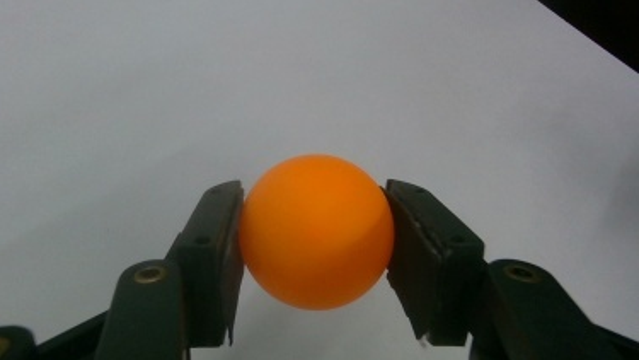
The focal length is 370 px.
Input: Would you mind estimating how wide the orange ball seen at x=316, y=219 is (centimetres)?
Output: 3.5 centimetres
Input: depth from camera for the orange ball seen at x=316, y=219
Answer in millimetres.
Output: 71 millimetres
